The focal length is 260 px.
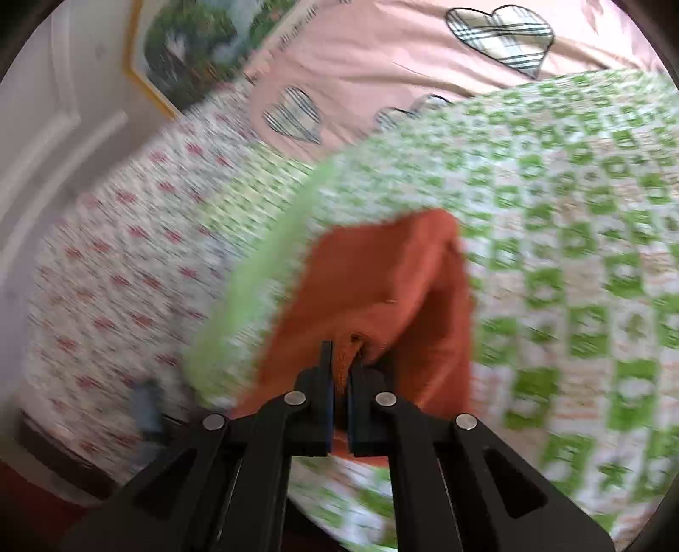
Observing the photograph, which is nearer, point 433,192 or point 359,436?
point 359,436

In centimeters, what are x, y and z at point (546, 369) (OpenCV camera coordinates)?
(15.0, 6.4, 13.3)

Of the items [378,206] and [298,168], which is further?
[298,168]

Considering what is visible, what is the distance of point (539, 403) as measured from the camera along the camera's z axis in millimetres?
122

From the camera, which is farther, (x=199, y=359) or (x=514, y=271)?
(x=199, y=359)

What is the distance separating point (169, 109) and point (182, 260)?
133.7 centimetres

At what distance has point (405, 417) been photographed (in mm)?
71

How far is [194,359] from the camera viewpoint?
53.8 cm

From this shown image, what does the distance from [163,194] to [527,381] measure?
0.835 meters

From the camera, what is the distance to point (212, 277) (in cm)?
71.5

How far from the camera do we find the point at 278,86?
57.7 centimetres

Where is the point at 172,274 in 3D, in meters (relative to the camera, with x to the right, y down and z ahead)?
(-0.462, -0.013, 0.630)

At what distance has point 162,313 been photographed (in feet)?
1.888

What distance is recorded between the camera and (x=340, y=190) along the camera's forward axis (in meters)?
0.572

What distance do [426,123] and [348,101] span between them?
0.205 metres

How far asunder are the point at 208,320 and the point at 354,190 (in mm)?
485

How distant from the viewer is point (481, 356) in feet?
0.608

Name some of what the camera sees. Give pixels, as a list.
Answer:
- orange cloth [382,292]
